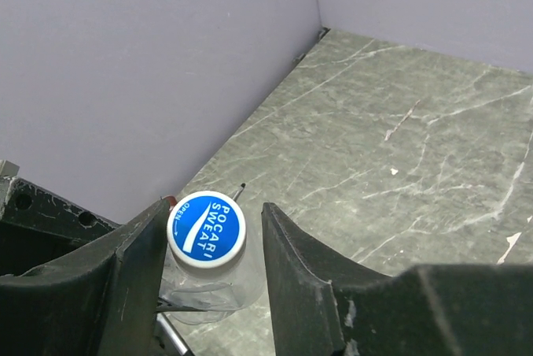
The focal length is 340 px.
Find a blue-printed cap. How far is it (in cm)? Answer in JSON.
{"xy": [205, 221], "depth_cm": 12.2}
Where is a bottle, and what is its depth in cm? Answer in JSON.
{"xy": [212, 281], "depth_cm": 12.5}
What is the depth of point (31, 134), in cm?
51.0
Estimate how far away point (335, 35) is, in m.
0.797
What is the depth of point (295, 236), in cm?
10.0
